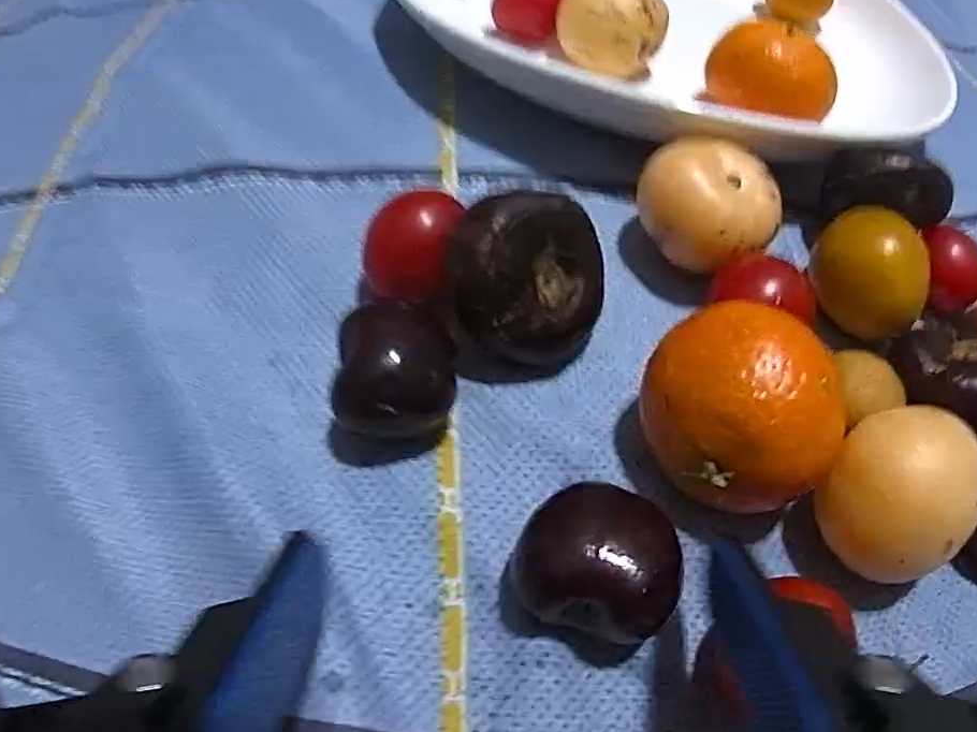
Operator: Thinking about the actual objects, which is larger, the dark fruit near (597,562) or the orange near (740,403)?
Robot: The orange.
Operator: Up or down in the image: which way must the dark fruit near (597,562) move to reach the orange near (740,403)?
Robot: Up.
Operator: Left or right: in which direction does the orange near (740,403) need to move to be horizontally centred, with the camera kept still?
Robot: Left.
